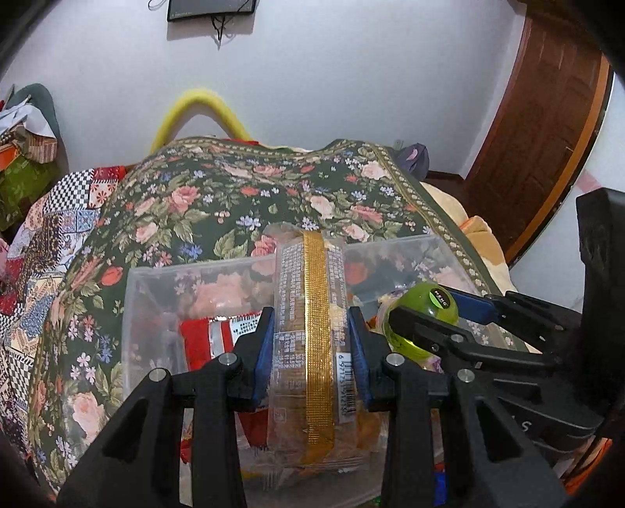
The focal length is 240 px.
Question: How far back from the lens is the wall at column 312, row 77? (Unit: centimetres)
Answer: Around 100.5 centimetres.

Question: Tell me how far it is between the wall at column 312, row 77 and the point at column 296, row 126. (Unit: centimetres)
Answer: It comes to 30.1 centimetres.

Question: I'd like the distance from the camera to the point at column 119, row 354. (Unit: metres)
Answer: Depth: 0.142 metres.

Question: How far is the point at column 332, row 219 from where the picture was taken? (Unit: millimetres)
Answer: 319 millimetres or so.

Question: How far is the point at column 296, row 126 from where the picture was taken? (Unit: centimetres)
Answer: It's roughly 121.1 centimetres from the lens.

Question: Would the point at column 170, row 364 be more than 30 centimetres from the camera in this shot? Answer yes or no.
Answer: no

